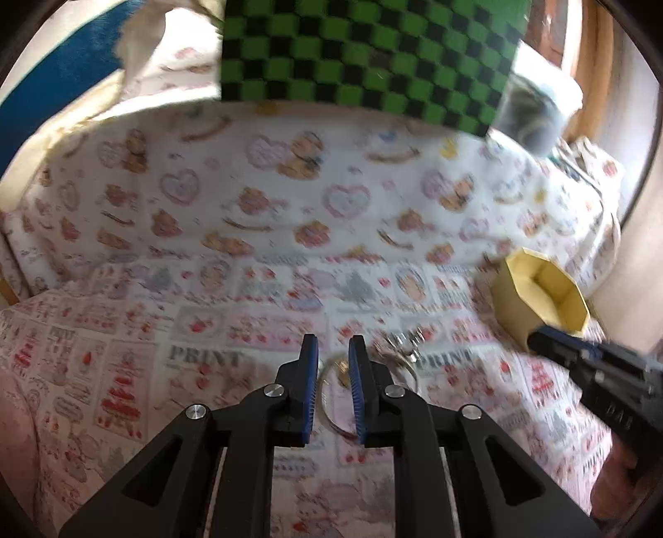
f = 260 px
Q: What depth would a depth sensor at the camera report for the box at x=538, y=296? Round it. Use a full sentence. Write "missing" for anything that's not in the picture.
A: Measured from the camera, the box at x=538, y=296 is 23cm away.
